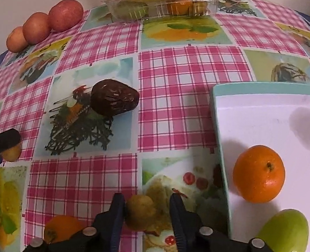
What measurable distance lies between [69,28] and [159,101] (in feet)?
0.967

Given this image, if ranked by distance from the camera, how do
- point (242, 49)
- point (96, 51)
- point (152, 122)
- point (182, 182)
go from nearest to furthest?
point (182, 182), point (152, 122), point (242, 49), point (96, 51)

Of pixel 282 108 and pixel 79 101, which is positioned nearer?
pixel 282 108

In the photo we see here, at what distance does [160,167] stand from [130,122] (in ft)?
0.164

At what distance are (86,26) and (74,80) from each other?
17.1cm

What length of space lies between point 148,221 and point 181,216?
0.103 ft

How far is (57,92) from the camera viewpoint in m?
0.195

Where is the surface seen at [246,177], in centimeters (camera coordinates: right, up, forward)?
(5.7, -2.9, 9.4)

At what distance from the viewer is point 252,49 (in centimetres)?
17.9

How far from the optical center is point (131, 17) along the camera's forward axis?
0.794 feet

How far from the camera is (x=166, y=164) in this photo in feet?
0.441

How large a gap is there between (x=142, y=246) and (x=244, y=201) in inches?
3.24

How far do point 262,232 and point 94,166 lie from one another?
13.8 cm

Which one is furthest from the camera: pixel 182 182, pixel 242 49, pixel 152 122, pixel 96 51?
pixel 96 51

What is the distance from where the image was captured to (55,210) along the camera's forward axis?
126 mm

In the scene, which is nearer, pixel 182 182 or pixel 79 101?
pixel 182 182

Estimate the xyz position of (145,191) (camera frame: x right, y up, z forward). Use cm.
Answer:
(-0.7, -4.9, 12.6)

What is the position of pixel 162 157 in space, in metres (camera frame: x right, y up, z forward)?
(0.006, -0.025, 0.138)

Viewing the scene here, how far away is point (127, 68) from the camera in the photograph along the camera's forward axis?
0.622ft

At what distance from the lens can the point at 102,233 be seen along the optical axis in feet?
0.232

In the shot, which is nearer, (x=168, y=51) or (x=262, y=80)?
(x=262, y=80)

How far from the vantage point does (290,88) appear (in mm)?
126

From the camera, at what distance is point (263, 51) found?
176 mm
